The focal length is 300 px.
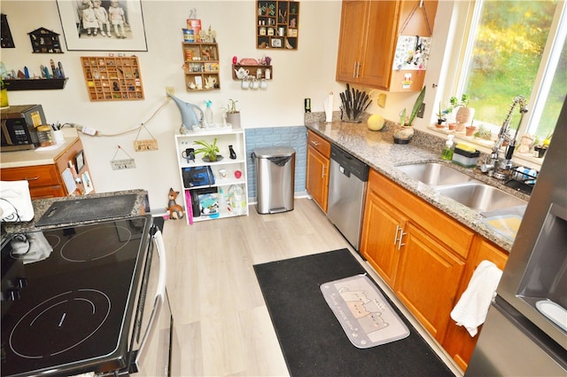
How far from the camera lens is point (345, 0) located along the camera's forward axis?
2826mm

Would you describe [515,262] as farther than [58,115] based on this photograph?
No

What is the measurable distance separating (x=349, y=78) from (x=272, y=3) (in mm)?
979

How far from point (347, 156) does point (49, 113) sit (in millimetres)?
2578

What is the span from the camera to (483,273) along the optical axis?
4.19 feet

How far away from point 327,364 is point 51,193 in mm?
2207

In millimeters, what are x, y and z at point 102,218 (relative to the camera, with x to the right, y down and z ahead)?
(-796, 132, 1323)

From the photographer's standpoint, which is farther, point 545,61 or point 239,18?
point 239,18

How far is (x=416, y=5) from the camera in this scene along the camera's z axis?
7.06ft

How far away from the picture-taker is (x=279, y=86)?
3.09 meters

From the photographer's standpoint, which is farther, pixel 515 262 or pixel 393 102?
pixel 393 102

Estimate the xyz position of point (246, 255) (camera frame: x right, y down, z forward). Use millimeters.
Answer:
(-315, 577, 2580)

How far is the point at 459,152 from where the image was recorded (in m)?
2.00

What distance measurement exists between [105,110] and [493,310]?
3.09m

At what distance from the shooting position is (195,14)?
8.61 feet

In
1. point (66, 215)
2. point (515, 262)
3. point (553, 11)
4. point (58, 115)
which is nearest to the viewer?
point (515, 262)

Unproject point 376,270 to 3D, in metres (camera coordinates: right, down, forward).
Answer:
(0.69, 0.62, 2.25)

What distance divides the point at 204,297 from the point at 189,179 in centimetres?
121

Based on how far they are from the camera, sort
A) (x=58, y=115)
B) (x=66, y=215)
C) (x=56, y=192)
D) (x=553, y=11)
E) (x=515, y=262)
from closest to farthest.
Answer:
(x=515, y=262) → (x=66, y=215) → (x=553, y=11) → (x=56, y=192) → (x=58, y=115)

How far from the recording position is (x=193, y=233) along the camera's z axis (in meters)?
2.91

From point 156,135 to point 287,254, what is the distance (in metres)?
1.70

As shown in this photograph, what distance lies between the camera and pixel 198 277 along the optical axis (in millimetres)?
2326

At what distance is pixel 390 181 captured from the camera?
6.36 ft
